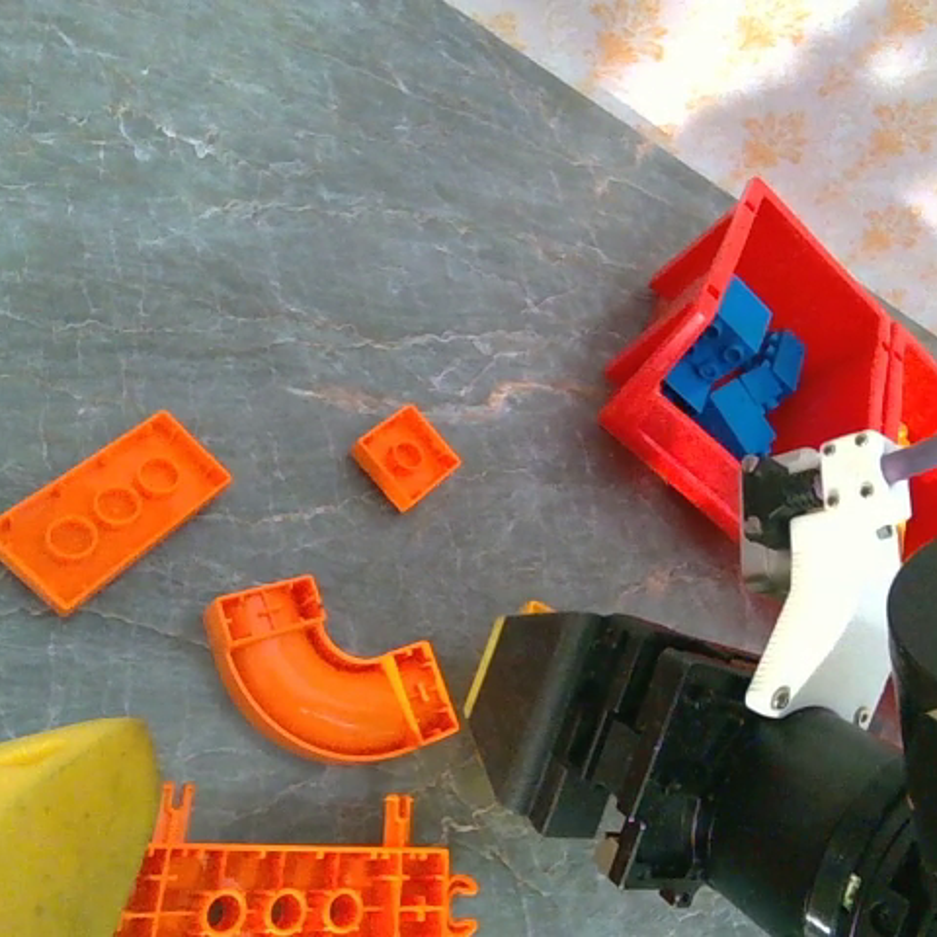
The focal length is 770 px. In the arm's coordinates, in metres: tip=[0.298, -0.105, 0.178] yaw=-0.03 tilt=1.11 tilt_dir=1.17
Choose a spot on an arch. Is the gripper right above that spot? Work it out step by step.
Arch: pixel (323, 674)
Where the gripper would land: (203, 843)
Gap right in the picture ≈ 0.029 m
Gap up in the picture ≈ 0.051 m
Picture right, in the arm's axes = (cos(yaw), sin(yaw)) = (cos(-0.03), sin(-0.03)) = (1.000, -0.030)
Picture up, in the arm's axes = (-sin(yaw), cos(yaw)) = (0.030, 1.000)
Move = gap right · picture right + gap up · picture up = 0.029 · (1.000, -0.030) + 0.051 · (0.030, 1.000) = (0.031, 0.050) m
New position = tip + move = (0.298, -0.105) + (0.031, 0.050) = (0.329, -0.055) m
Distance to move = √(0.031² + 0.050²) = 0.059 m
Lined up (within 0.02 m)? 0.059 ≥ 0.02, so no
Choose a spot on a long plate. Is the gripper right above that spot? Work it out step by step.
Long plate: pixel (106, 510)
Where the gripper would land: (203, 843)
Gap right in the picture ≈ -0.044 m
Gap up in the picture ≈ 0.089 m
Picture right, in the arm's axes = (cos(yaw), sin(yaw)) = (cos(-0.03), sin(-0.03)) = (1.000, -0.030)
Picture up, in the arm's axes = (-sin(yaw), cos(yaw)) = (0.030, 1.000)
Move = gap right · picture right + gap up · picture up = -0.044 · (1.000, -0.030) + 0.089 · (0.030, 1.000) = (-0.041, 0.090) m
New position = tip + move = (0.298, -0.105) + (-0.041, 0.090) = (0.257, -0.015) m
Distance to move = √((-0.041)² + 0.090²) = 0.099 m
Lined up (within 0.02 m)? 0.099 ≥ 0.02, so no
